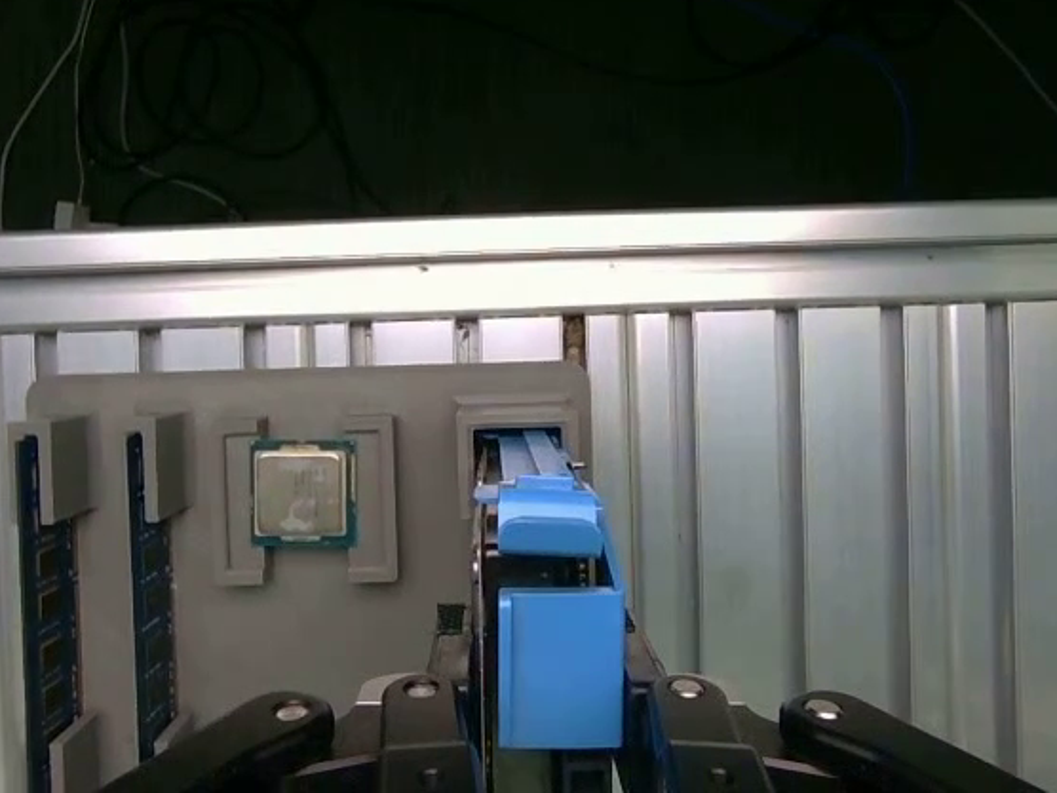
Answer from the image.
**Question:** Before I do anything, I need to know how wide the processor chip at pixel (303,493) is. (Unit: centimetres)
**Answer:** About 4 centimetres, judging by the image.

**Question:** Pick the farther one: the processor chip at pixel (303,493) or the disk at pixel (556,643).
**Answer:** That would be the processor chip.

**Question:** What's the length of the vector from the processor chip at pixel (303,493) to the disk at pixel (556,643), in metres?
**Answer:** Approximately 0.16 metres.

